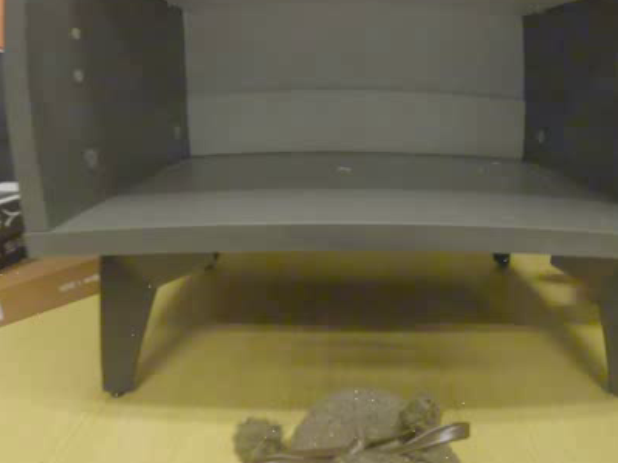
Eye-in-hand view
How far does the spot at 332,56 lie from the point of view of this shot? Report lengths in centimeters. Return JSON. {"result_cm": 41}
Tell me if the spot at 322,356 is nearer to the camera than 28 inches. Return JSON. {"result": true}
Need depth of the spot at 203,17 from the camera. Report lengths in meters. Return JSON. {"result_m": 0.40}
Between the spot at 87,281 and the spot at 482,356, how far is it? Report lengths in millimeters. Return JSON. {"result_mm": 322}
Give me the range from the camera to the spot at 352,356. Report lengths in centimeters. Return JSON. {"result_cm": 30}
